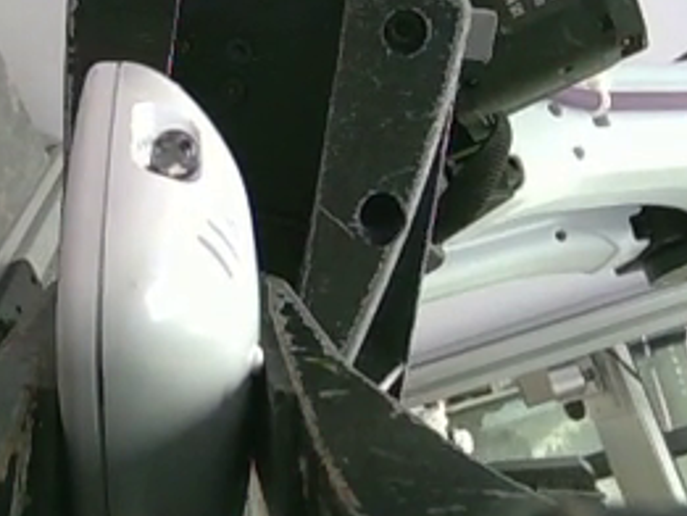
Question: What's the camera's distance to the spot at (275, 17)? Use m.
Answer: 0.188 m

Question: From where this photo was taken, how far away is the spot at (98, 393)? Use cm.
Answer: 9.2 cm

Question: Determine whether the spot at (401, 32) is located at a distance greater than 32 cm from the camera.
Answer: no

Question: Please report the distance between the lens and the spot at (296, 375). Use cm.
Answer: 11.3 cm

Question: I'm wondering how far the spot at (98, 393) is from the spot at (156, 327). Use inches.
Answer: 0.3 in

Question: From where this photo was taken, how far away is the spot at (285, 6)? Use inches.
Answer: 7.4 in

